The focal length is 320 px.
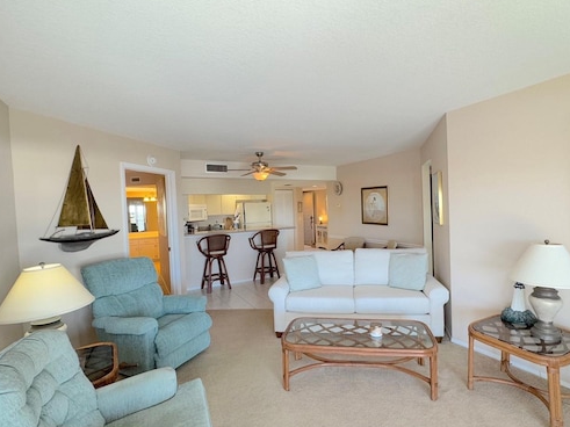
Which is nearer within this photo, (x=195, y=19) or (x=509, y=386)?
(x=195, y=19)

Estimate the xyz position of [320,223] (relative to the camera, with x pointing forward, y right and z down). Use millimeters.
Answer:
(10630, 1272, 340)

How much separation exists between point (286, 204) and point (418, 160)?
4009 millimetres

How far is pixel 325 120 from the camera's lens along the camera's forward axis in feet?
10.5

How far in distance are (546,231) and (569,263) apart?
19.2 inches

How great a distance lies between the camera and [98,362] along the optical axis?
2.28 meters

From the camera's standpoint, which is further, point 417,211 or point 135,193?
point 135,193

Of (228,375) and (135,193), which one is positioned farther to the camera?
(135,193)

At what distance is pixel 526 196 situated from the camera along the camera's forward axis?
2368 millimetres

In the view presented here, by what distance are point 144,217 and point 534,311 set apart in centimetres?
805

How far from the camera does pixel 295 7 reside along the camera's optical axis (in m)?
1.37

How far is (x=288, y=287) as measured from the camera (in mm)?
3625

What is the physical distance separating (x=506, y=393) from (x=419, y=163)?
340 cm

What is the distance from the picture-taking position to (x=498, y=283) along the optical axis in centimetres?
261

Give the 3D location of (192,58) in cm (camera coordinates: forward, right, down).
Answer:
(187, -52, -89)

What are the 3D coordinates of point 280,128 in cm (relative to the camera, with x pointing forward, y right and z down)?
(354, -3, -95)

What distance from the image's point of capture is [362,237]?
620cm

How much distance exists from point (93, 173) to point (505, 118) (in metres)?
3.99

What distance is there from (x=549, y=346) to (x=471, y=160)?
161cm

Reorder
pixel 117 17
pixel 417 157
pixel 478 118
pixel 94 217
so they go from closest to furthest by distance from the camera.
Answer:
pixel 117 17 → pixel 478 118 → pixel 94 217 → pixel 417 157

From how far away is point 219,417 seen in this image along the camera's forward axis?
2205mm

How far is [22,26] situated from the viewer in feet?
5.09

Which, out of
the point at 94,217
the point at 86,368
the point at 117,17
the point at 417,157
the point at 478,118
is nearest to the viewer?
the point at 117,17
